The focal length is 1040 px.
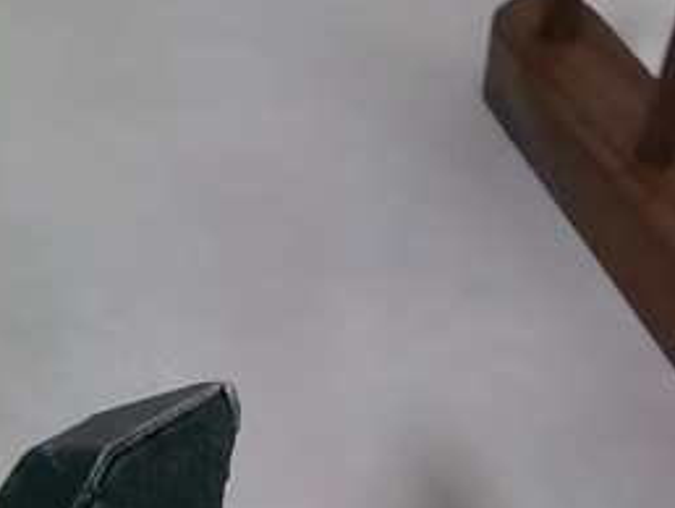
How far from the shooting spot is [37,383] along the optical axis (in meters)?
0.176

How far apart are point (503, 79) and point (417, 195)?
3.1 centimetres

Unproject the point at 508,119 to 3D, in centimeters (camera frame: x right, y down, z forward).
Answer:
(3.6, -2.8, 21.9)

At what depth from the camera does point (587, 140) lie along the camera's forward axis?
193mm

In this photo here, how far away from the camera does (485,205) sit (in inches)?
8.22

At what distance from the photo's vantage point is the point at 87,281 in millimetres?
190

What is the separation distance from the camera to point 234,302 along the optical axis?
18.8 cm

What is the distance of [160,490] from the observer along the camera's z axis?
8.3 cm

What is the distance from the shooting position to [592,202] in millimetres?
196

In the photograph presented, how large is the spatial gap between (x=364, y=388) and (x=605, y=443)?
0.042 metres

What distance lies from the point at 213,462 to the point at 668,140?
0.119 meters

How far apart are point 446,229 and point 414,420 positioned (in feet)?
0.152

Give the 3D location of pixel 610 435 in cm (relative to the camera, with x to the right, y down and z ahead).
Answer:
(4.7, 3.1, 17.2)

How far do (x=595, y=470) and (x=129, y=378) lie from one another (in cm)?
7.9

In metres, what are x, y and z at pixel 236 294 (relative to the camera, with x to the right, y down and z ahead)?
(-0.017, 0.008, 0.189)

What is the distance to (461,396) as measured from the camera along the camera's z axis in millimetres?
176

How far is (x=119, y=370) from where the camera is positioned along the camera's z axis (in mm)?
177
